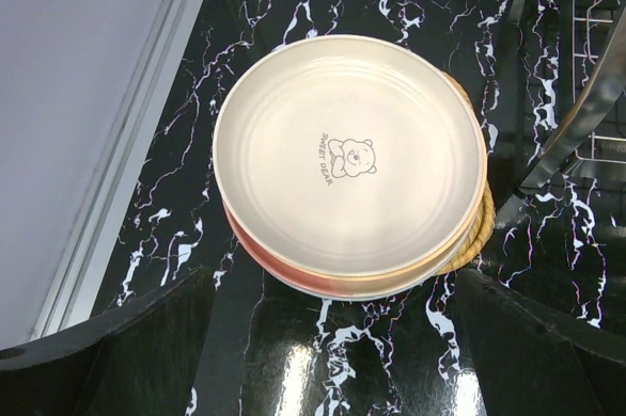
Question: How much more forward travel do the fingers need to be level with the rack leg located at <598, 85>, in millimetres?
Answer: Roughly 145 millimetres ahead of the tips.

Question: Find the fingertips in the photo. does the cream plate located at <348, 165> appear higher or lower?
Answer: In the photo, the cream plate located at <348, 165> appears higher than the fingertips.

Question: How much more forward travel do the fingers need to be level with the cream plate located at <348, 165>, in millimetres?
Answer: Roughly 163 millimetres ahead of the tips.

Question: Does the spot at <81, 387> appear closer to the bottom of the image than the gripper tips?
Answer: Yes.

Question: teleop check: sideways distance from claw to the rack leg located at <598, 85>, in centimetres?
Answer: Maybe 15.5 centimetres to the right.

